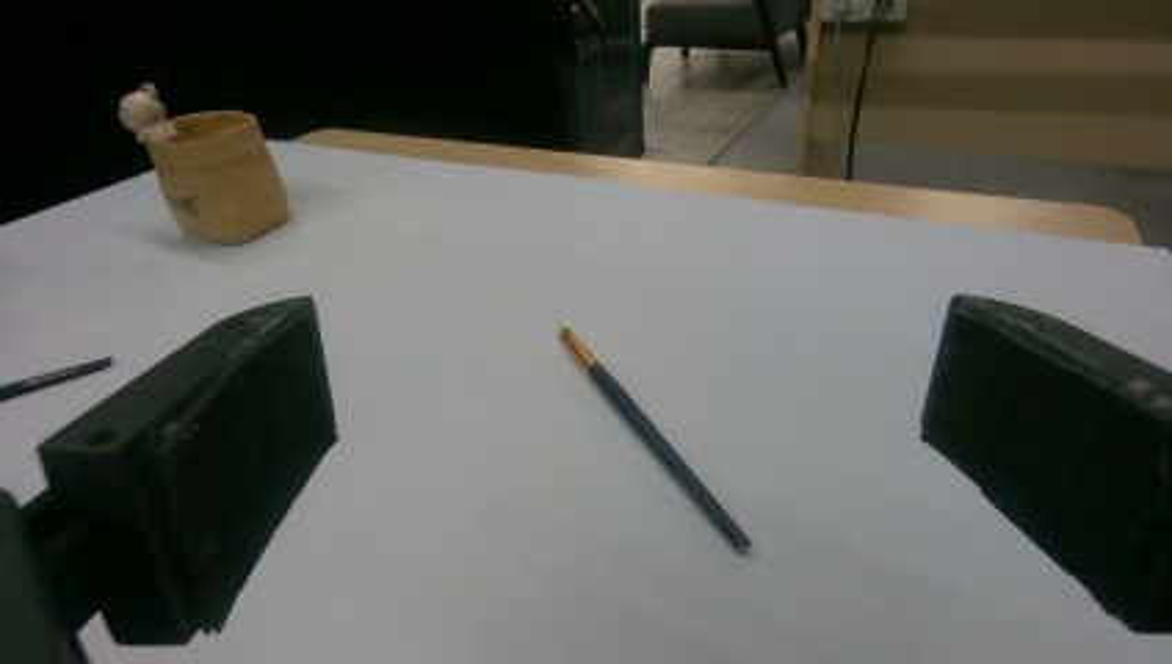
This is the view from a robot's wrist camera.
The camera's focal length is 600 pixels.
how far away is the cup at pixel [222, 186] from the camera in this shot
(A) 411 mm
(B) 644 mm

A

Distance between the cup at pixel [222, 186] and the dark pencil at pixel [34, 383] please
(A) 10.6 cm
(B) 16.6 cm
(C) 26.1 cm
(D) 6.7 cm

B

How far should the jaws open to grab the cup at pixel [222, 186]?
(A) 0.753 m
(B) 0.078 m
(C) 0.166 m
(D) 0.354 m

B

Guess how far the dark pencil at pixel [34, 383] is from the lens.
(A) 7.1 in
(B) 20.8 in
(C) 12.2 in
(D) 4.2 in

C

